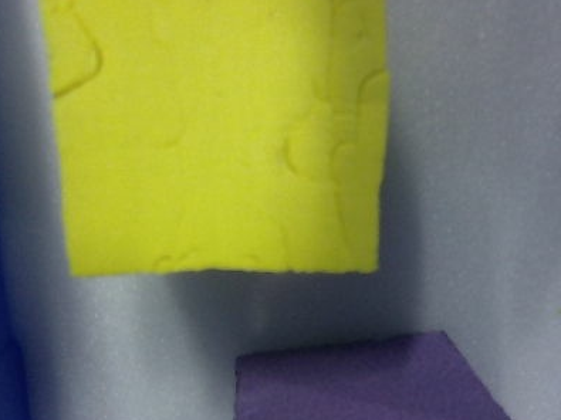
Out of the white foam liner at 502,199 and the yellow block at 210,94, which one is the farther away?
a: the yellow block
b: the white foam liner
b
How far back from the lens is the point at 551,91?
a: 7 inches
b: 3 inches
a
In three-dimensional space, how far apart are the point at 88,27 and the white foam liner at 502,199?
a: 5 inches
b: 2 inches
a
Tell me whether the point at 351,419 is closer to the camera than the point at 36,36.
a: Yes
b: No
a
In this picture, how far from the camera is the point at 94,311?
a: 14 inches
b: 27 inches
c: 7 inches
c
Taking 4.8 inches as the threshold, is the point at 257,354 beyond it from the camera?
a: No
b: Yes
b
